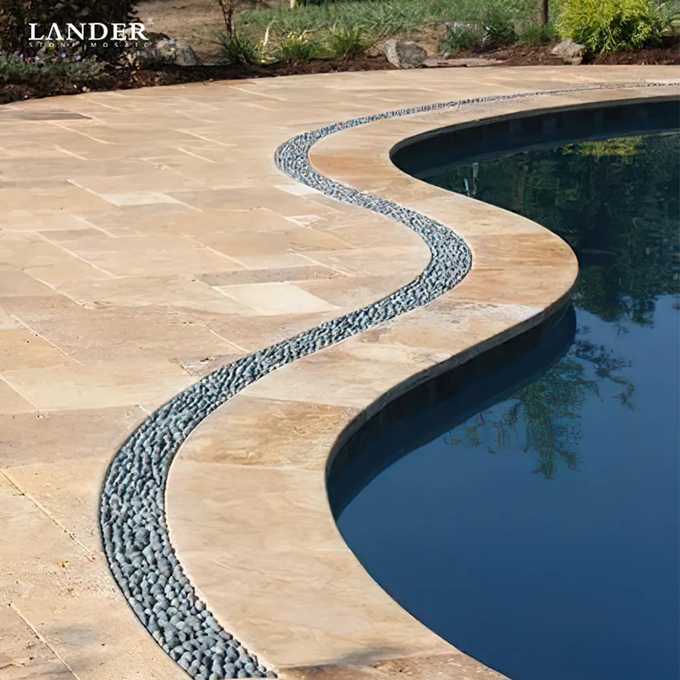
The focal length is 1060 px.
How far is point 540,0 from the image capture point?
46.5ft

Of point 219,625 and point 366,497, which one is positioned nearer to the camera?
point 219,625

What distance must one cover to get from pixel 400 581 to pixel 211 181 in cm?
431

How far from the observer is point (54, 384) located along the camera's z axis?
362cm

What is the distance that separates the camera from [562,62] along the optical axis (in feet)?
40.0

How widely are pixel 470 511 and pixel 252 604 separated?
976 mm

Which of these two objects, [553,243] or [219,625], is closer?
[219,625]

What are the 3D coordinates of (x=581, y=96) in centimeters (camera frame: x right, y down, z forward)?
(219, -221, 956)

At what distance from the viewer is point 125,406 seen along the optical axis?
11.4 ft

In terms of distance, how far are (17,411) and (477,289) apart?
2.10 meters

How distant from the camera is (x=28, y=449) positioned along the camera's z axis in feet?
10.4

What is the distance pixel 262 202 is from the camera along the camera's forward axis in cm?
621

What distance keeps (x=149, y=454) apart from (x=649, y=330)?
2544 millimetres

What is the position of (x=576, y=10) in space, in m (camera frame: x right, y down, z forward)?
(2.69, -3.74, 11.97)

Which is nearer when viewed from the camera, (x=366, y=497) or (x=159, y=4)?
(x=366, y=497)

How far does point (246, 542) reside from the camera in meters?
2.66

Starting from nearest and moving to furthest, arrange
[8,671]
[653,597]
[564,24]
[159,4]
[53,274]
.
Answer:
1. [8,671]
2. [653,597]
3. [53,274]
4. [564,24]
5. [159,4]

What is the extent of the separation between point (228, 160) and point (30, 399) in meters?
4.13

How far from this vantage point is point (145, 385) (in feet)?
11.9

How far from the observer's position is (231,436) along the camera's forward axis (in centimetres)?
325

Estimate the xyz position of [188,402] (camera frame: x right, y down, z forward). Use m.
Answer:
(-0.50, 0.21, 3.51)

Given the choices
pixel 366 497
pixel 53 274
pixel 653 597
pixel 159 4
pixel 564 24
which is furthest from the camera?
pixel 159 4

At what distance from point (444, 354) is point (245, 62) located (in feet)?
30.0
